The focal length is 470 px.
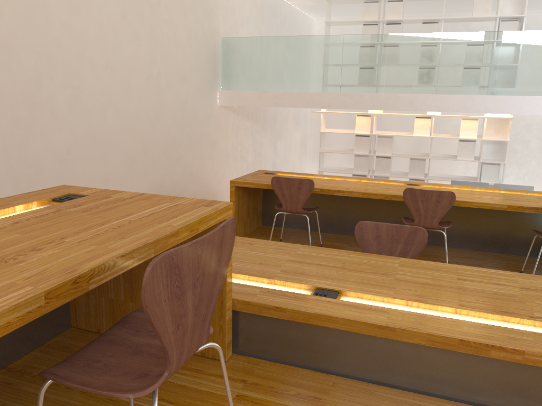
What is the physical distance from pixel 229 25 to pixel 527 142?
7.31 metres

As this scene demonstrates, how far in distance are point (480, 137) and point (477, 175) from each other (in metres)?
0.59

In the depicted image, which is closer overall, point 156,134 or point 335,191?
point 335,191

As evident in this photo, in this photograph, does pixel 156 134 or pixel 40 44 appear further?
pixel 156 134

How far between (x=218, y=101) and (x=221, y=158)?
88 centimetres

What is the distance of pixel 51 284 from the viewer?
0.91 m

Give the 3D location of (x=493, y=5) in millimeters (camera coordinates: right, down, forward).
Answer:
(4474, -3983, 9458)

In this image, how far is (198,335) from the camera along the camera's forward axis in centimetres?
108

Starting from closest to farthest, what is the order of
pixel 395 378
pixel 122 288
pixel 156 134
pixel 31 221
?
pixel 31 221
pixel 395 378
pixel 122 288
pixel 156 134

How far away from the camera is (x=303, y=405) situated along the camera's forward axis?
1.53 meters

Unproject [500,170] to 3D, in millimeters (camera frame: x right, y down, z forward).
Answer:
(3578, -506, 7303)

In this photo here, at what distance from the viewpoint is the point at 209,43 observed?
6.64 meters

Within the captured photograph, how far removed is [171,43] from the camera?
5.73 metres

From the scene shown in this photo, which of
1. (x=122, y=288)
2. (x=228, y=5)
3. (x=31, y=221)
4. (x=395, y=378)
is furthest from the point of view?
(x=228, y=5)

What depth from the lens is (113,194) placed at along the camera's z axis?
69.0 inches

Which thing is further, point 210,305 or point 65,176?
point 65,176

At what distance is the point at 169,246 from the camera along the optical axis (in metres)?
1.29

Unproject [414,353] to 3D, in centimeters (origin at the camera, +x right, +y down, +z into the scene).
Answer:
(49, 51, 159)

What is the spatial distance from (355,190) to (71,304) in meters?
2.63

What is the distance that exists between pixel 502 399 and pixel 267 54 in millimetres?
6003

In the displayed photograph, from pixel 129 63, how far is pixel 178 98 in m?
1.06

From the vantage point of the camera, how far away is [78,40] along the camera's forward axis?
4.30 m

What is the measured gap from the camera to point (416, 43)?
6077 millimetres
